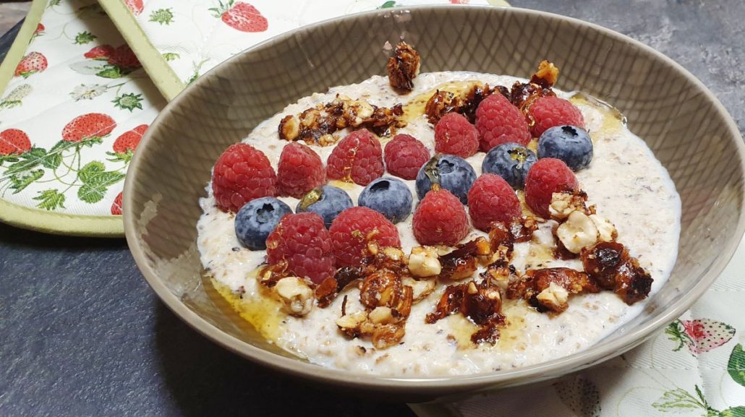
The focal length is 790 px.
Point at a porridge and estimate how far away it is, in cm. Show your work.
Pixel: (440, 224)
Endpoints: (201, 231), (678, 213)
Apparent span = sqrt((678 - 201)^2 + (231 - 213)^2) = 477 px
Physical span ≈ 13.3 cm
Distance = focal length * physical span / apparent span = 790 * 13.3 / 477 = 22.0 cm
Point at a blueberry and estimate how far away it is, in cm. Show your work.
Pixel: (446, 175)
Endpoints: (416, 175), (475, 176)
Apparent span = sqrt((475 - 416)^2 + (176 - 175)^2) = 59 px
Physical span ≈ 1.7 cm
Distance = focal length * physical span / apparent span = 790 * 1.7 / 59 = 22.8 cm
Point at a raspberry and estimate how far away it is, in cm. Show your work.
Pixel: (361, 235)
Endpoints: (333, 243), (393, 223)
Apparent span = sqrt((393 - 333)^2 + (243 - 223)^2) = 63 px
Physical span ≈ 1.7 cm
Distance = focal length * physical span / apparent span = 790 * 1.7 / 63 = 21.3 cm
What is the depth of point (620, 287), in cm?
20.3
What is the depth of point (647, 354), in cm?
20.9
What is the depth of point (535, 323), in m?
0.198
